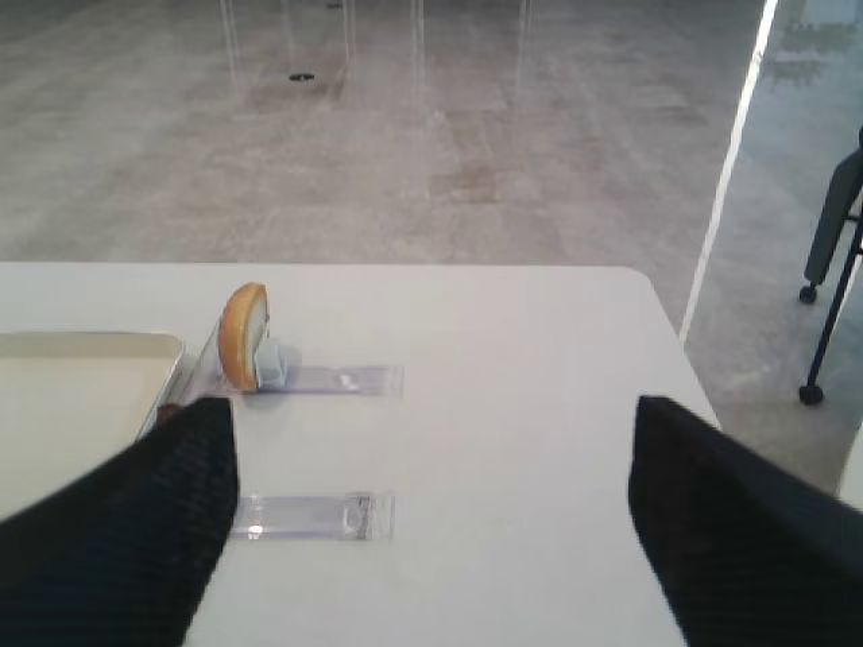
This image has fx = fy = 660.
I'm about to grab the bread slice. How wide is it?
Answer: Roughly 0.034 m.
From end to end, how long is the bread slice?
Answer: Somewhere around 0.087 m.
